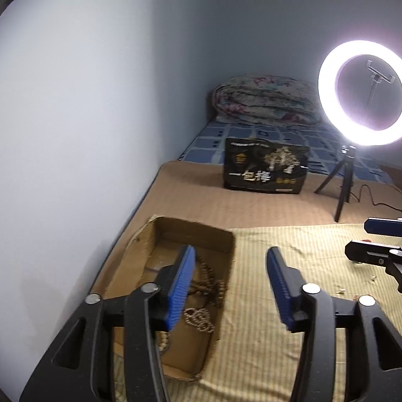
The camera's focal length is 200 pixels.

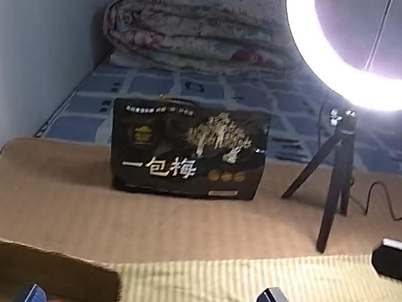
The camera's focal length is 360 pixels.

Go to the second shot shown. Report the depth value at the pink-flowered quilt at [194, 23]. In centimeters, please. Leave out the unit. 107.5
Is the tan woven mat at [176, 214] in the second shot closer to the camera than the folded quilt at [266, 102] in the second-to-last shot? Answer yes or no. yes
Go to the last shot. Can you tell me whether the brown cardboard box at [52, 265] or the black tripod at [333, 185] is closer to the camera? brown cardboard box
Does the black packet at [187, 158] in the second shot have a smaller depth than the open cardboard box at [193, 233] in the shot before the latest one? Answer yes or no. no
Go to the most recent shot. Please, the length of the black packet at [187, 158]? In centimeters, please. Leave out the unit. 23.7
